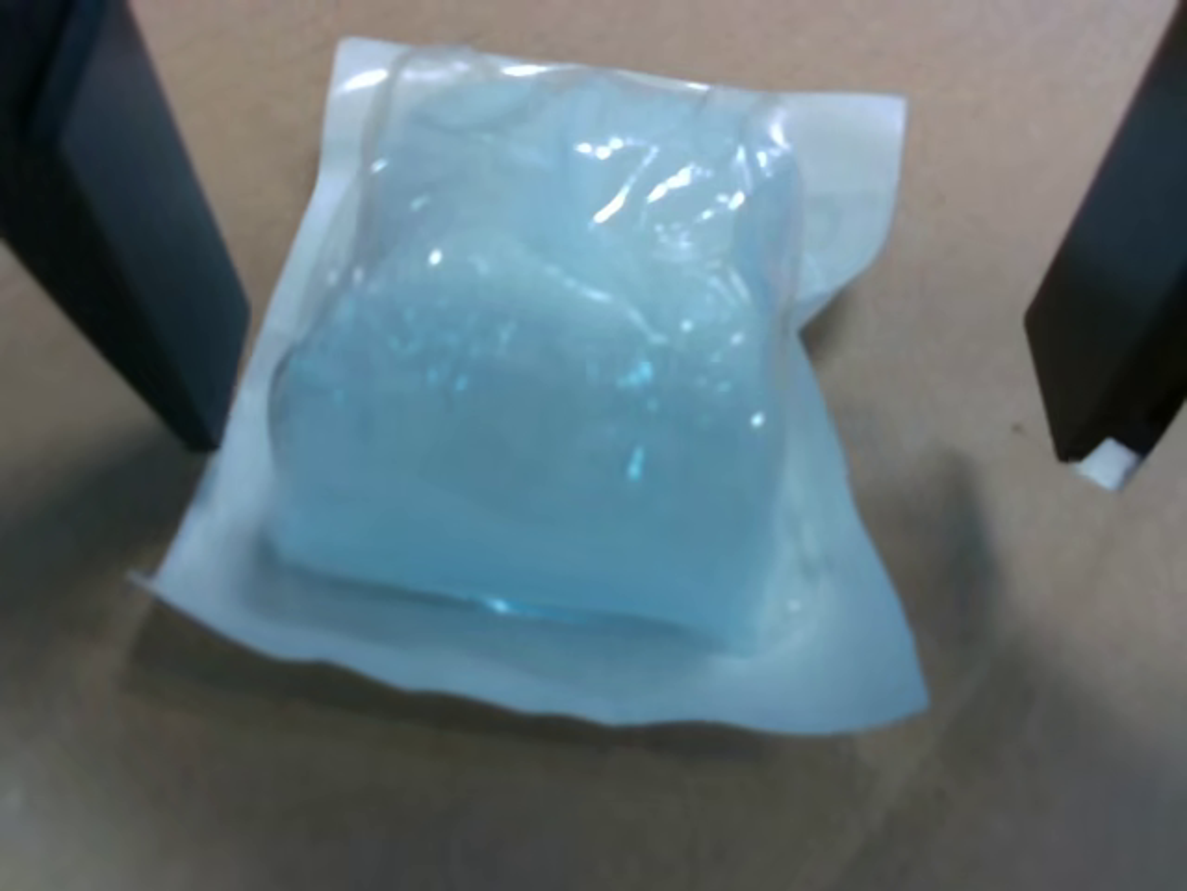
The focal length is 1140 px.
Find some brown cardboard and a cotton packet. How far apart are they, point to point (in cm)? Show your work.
Brown cardboard: at (171, 760), depth ≈ 10.1 cm
Cotton packet: at (529, 464), depth ≈ 9.6 cm
Offset across the image ≈ 4.1 cm
Depth offset = 10.1 - 9.6 = 0.5 cm
Total distance = √(offset across the image² + depth offset²) = √(4.1² + 0.5²) = 4.1 cm
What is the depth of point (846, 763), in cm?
10.5
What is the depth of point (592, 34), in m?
0.176
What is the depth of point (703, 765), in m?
0.104
